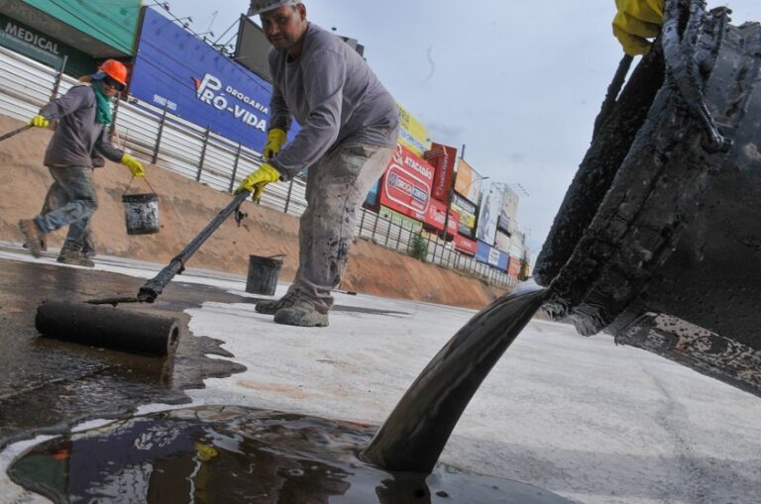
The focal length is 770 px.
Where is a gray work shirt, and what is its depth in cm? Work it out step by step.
Location: (328, 102)
Opposite edges: (308, 23), (344, 142)
Size in the image = sqrt((344 - 308)**2 + (142 - 23)**2) = 124 px
True size ~ 60.1 cm
Distance = focal length * true size / size in the image = 770 * 60.1 / 124 = 373.2 cm
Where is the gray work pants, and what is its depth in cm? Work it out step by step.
Location: (334, 217)
Opposite edges: (306, 300), (358, 144)
Size in the image = sqrt((358 - 306)**2 + (300 - 144)**2) = 164 px
True size ~ 80.2 cm
Distance = focal length * true size / size in the image = 770 * 80.2 / 164 = 376.5 cm
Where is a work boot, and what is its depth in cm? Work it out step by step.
Location: (301, 315)
Opposite edges: (274, 314), (327, 317)
Size in the image = sqrt((327 - 274)**2 + (317 - 314)**2) = 53 px
True size ~ 24.0 cm
Distance = focal length * true size / size in the image = 770 * 24.0 / 53 = 348.7 cm
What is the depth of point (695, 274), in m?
1.720
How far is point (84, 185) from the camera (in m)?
5.343
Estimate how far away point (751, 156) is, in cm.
169.4
